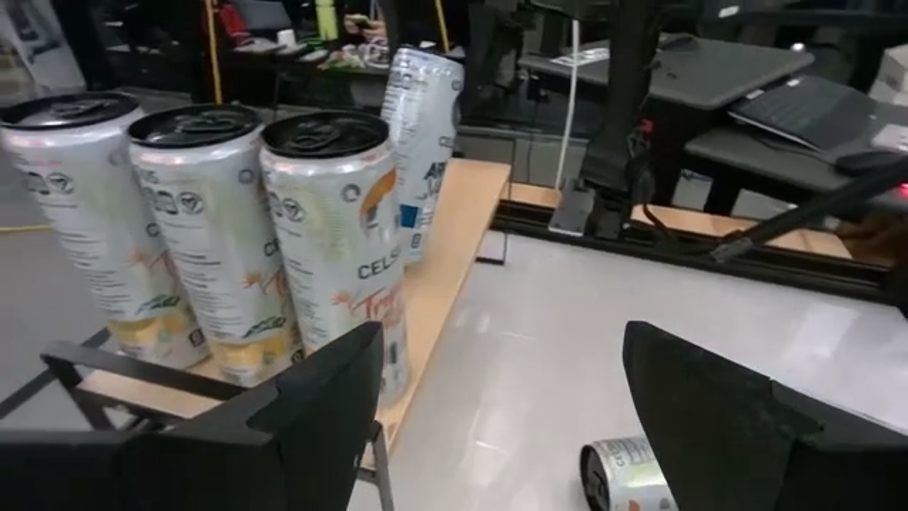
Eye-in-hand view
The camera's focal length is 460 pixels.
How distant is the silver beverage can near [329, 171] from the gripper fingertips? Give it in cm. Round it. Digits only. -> 11
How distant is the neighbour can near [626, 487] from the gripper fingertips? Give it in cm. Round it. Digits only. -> 28
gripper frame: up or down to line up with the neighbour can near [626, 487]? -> down
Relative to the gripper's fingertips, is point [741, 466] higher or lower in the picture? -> lower
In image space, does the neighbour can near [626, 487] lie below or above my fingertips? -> below
